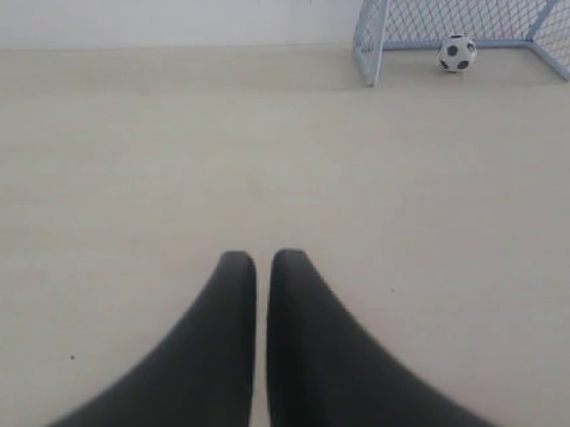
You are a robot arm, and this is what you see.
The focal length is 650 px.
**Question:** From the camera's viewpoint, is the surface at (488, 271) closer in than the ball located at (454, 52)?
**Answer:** yes

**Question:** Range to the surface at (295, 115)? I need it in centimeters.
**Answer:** 57.0 centimeters

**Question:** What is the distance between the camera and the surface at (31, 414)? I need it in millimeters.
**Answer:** 330 millimeters

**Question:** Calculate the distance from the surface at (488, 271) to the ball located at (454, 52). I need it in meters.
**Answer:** 0.292 meters

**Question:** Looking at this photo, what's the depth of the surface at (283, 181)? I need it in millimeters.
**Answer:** 488 millimeters

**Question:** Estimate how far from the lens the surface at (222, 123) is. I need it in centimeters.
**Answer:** 55.8 centimeters

